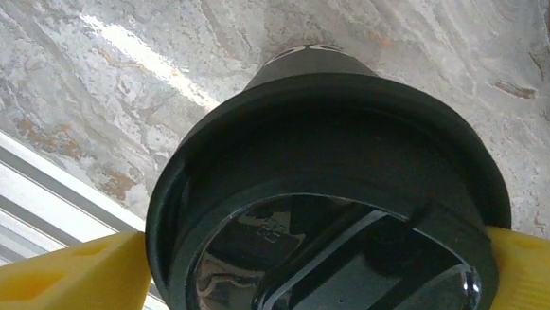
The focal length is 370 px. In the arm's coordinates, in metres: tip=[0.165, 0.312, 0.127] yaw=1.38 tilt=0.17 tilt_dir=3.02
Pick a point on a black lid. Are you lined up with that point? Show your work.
Black lid: at (322, 210)
Spot straight below the gripper: (308, 246)
Error right in the picture ≈ 0.003 m
Error up in the picture ≈ 0.016 m
Picture right, in the arm's axes = (cos(yaw), sin(yaw)) = (cos(1.38), sin(1.38)) = (0.190, 0.982)
Picture up, in the arm's axes = (-sin(yaw), cos(yaw)) = (-0.982, 0.190)
Move = error right × picture right + error up × picture up = 0.003 × (0.190, 0.982) + 0.016 × (-0.982, 0.190) = (-0.015, 0.006) m
Goal = tip + move = (0.165, 0.312) + (-0.015, 0.006) = (0.150, 0.318) m
Length of the move = √((-0.015)² + 0.006²) = 0.016 m
Lined up (within 0.02 m)? 0.016 < 0.02, so yes
